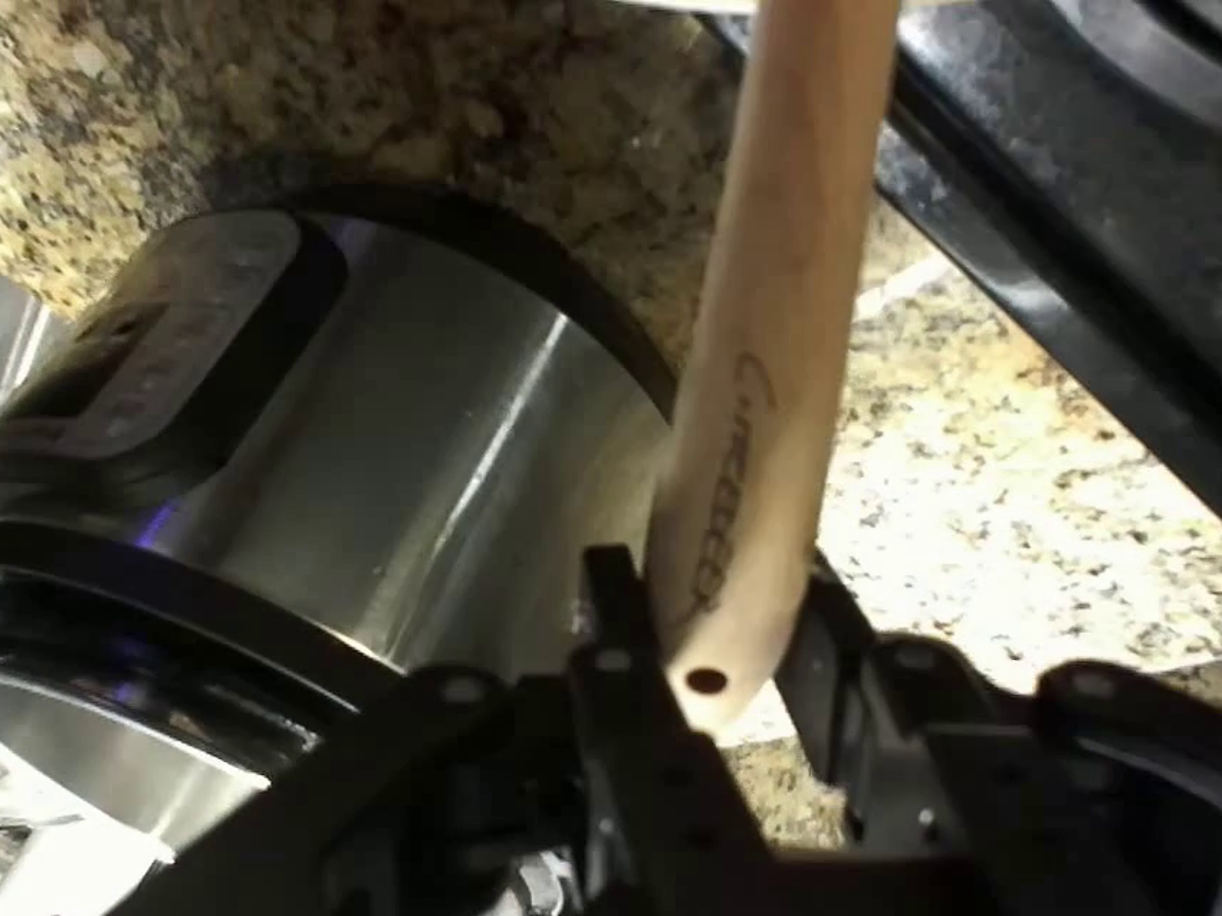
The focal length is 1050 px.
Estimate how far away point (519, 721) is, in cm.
12.0
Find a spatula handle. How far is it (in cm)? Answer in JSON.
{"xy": [781, 288], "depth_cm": 14.5}
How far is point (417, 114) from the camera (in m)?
0.355
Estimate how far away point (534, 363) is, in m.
0.332
